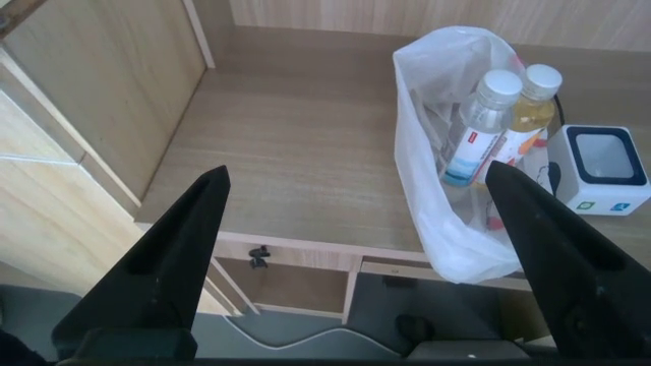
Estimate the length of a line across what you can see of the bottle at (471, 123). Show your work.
True size ≈ 5.2 cm
Endpoints: (456, 113), (497, 140)
Apparent size = √((497 - 456)² + (140 - 113)²) = 49 px
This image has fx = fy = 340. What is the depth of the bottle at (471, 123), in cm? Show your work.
Distance from the camera = focal length × true size / apparent size = 340 × 5.2 / 49 = 36.1 cm
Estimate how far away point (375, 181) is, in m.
0.491
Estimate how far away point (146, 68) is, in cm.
45.9
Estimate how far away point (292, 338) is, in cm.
102.2
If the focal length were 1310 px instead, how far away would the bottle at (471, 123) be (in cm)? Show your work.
Distance from the camera = focal length × true size / apparent size = 1310 × 5.2 / 49 = 139.0 cm
